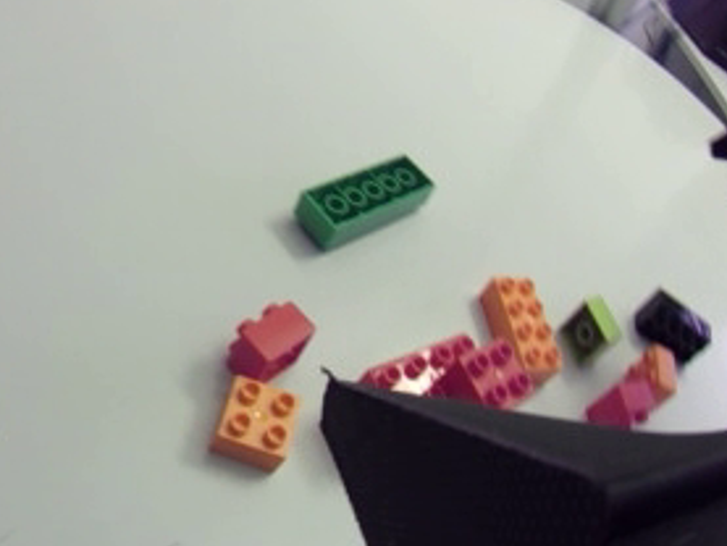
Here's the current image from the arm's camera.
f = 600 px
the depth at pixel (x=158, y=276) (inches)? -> 11.5 in
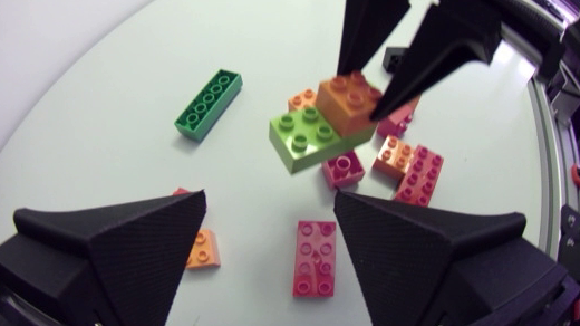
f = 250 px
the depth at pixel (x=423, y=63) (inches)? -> 3.9 in
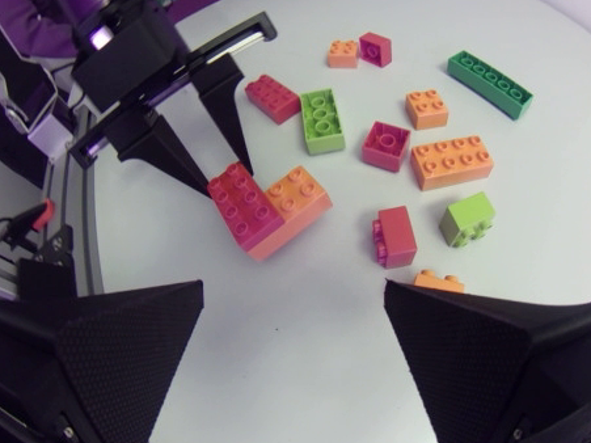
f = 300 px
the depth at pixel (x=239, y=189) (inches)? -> 7.7 in
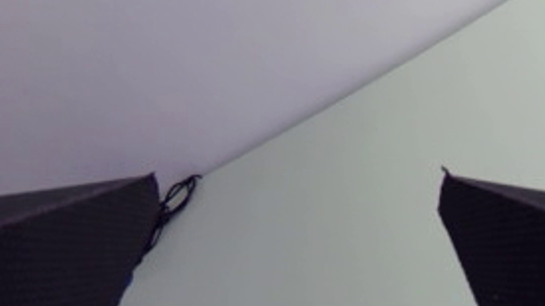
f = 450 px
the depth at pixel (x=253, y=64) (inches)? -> 31.2 in
